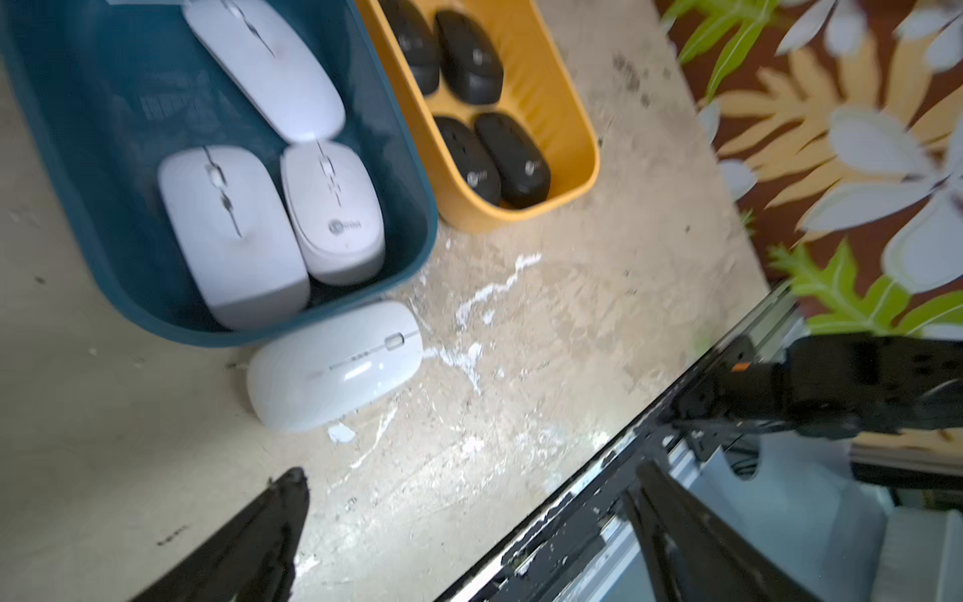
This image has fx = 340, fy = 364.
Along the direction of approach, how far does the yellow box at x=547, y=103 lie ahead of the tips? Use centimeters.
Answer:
31.9 cm
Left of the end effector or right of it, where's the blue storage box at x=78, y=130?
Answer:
left
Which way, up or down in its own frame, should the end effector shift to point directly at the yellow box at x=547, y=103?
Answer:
up
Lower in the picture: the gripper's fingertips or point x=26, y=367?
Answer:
the gripper's fingertips
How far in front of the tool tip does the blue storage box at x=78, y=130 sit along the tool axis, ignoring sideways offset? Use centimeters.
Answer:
13.1 cm
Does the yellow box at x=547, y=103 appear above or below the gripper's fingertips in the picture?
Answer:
above
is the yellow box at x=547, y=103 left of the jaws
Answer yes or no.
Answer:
no
